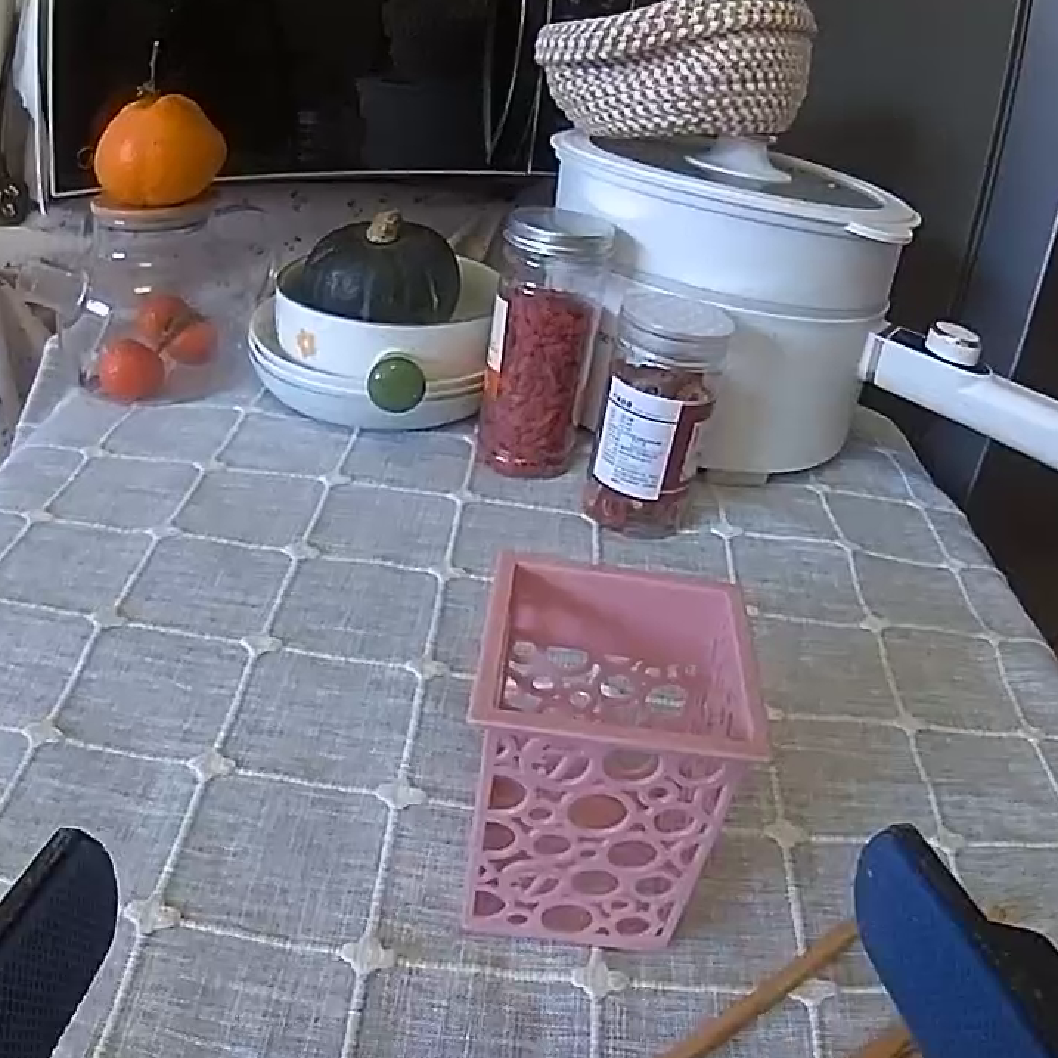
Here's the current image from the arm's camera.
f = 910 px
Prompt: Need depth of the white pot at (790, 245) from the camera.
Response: I'd say 450 millimeters.

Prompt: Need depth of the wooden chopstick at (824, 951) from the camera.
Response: I'd say 281 millimeters.

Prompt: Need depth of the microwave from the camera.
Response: I'd say 557 millimeters.

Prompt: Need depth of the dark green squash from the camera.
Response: I'd say 529 millimeters.

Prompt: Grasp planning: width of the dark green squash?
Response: 101 millimeters, roughly.

